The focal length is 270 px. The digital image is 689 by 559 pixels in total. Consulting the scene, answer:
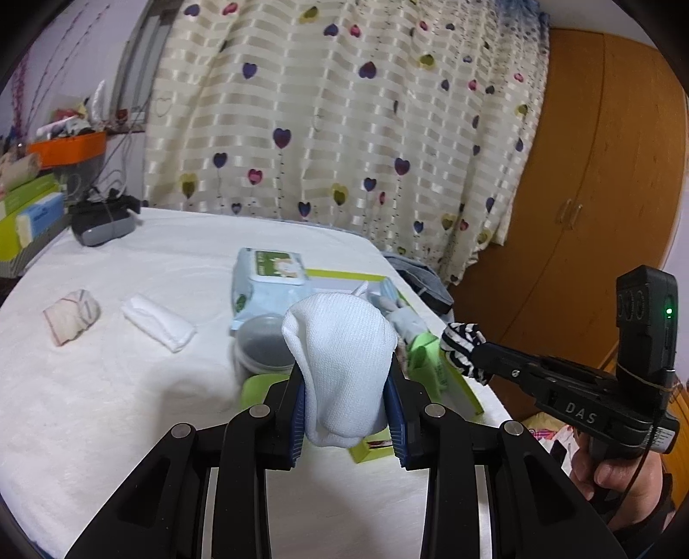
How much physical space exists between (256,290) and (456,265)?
986 mm

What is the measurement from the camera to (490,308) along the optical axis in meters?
1.005

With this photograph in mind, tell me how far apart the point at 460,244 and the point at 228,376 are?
102.5cm

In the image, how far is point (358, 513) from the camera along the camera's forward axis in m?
0.160

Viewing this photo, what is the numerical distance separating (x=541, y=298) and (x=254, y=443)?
1051 mm

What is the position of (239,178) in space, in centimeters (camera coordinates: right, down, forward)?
(-30.1, -32.6, 67.1)

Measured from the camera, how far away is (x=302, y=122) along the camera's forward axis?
0.629 meters

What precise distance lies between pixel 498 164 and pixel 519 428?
107.1cm

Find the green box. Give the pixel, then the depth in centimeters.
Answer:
(456, 386), 28.8 centimeters

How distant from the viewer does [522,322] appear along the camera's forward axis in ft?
2.835

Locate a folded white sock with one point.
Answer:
[157, 322]

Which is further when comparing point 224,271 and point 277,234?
point 277,234

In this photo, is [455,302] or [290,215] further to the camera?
[455,302]

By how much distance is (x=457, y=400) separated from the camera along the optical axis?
0.916 feet

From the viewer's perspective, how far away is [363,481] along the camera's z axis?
0.616 feet

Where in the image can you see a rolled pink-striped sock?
(70, 316)

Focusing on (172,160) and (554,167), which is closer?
(172,160)

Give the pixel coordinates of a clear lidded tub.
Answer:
(262, 343)

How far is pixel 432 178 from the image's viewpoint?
87.7 centimetres

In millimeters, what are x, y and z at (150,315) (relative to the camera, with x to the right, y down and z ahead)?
(-217, 27, 239)

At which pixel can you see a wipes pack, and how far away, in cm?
(271, 279), 28.4 cm

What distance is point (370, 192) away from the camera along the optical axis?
819 mm
